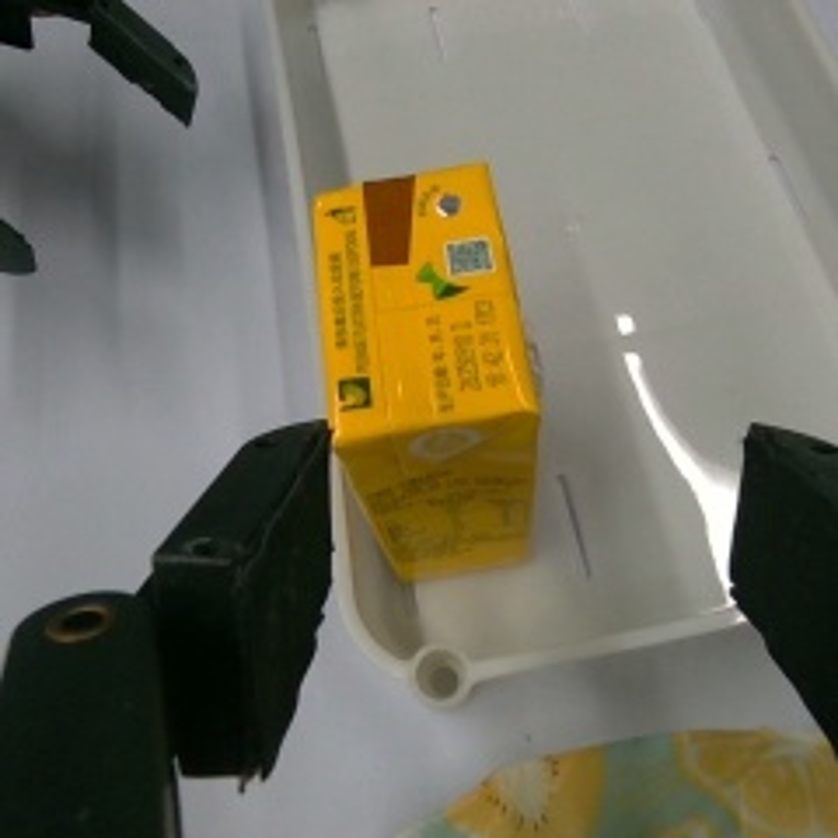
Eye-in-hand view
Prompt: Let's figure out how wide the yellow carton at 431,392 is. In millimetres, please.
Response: Probably around 39 millimetres.

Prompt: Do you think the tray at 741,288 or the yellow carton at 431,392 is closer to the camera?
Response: The yellow carton.

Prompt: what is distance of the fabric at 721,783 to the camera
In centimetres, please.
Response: 16.1 centimetres, roughly.

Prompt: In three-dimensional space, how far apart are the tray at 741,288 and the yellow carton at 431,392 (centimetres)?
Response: The distance is about 17.8 centimetres.

